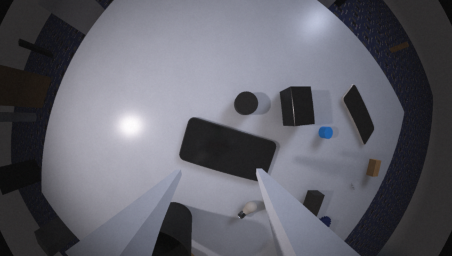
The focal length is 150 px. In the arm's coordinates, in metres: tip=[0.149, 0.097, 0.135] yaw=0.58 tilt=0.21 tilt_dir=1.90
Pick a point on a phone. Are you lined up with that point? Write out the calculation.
Phone: at (226, 149)
Going straight down, the gripper lands at: (218, 151)
Error right in the picture: about 0.012 m
Error up in the picture: about 0.002 m
Picture right, in the arm's axes = (cos(yaw), sin(yaw)) = (cos(0.58), sin(0.58)) = (0.836, 0.548)
Picture up, in the arm's axes = (-sin(yaw), cos(yaw)) = (-0.548, 0.836)
Move = error right * picture right + error up * picture up = 0.012 * (0.836, 0.548) + 0.002 * (-0.548, 0.836) = (0.009, 0.008) m
Target = tip + move = (0.149, 0.097) + (0.009, 0.008) = (0.158, 0.105) m
Distance to move = sqrt(0.009^2 + 0.008^2) = 0.012 m
Lined up (within 0.02 m)? 0.012 < 0.02, so yes
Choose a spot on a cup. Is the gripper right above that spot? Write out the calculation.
Cup: at (177, 229)
Going straight down, the gripper lands at: (218, 151)
Error right in the picture: about -0.062 m
Error up in the picture: about -0.100 m
Picture right, in the arm's axes = (cos(yaw), sin(yaw)) = (cos(0.58), sin(0.58)) = (0.836, 0.548)
Picture up, in the arm's axes = (-sin(yaw), cos(yaw)) = (-0.548, 0.836)
Move = error right * picture right + error up * picture up = -0.062 * (0.836, 0.548) + (-0.100) * (-0.548, 0.836) = (0.003, -0.118) m
Target = tip + move = (0.149, 0.097) + (0.003, -0.118) = (0.152, -0.021) m
Distance to move = sqrt(0.003^2 + (-0.118)^2) = 0.118 m
Lined up (within 0.02 m)? 0.118 >= 0.02, so no
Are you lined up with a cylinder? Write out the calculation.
Cylinder: at (245, 103)
Going straight down, the gripper lands at: (218, 151)
Error right in the picture: about 0.044 m
Error up in the picture: about 0.076 m
Picture right, in the arm's axes = (cos(yaw), sin(yaw)) = (cos(0.58), sin(0.58)) = (0.836, 0.548)
Picture up, in the arm's axes = (-sin(yaw), cos(yaw)) = (-0.548, 0.836)
Move = error right * picture right + error up * picture up = 0.044 * (0.836, 0.548) + 0.076 * (-0.548, 0.836) = (-0.005, 0.088) m
Target = tip + move = (0.149, 0.097) + (-0.005, 0.088) = (0.144, 0.185) m
Distance to move = sqrt((-0.005)^2 + 0.088^2) = 0.088 m
Lined up (within 0.02 m)? 0.088 >= 0.02, so no
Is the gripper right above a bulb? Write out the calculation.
Bulb: at (247, 209)
Going straight down, the gripper lands at: (218, 151)
Error right in the picture: about 0.048 m
Error up in the picture: about -0.109 m
Picture right, in the arm's axes = (cos(yaw), sin(yaw)) = (cos(0.58), sin(0.58)) = (0.836, 0.548)
Picture up, in the arm's axes = (-sin(yaw), cos(yaw)) = (-0.548, 0.836)
Move = error right * picture right + error up * picture up = 0.048 * (0.836, 0.548) + (-0.109) * (-0.548, 0.836) = (0.100, -0.065) m
Target = tip + move = (0.149, 0.097) + (0.100, -0.065) = (0.249, 0.032) m
Distance to move = sqrt(0.100^2 + (-0.065)^2) = 0.119 m
Lined up (within 0.02 m)? 0.119 >= 0.02, so no
